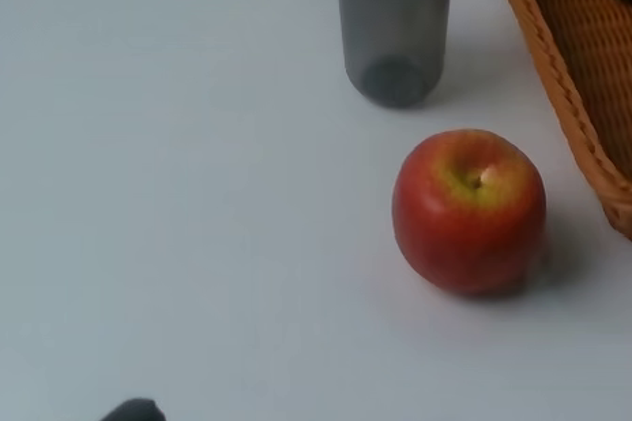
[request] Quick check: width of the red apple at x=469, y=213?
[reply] 7.4 centimeters
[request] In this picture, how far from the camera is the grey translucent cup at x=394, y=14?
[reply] 45.2 centimeters
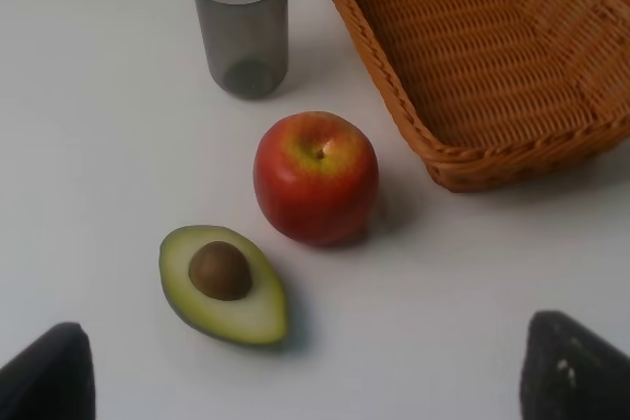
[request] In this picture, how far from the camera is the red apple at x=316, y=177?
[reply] 37.6 centimeters
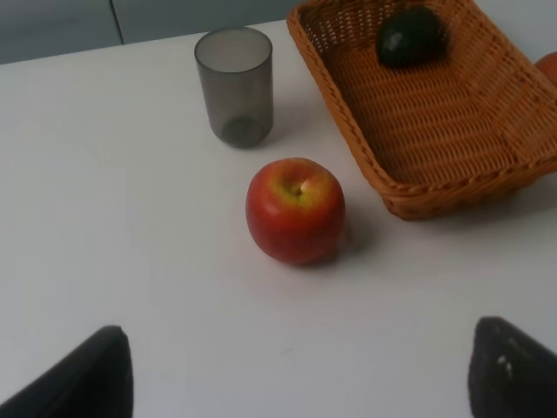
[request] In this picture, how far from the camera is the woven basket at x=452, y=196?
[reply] 39.1 centimeters
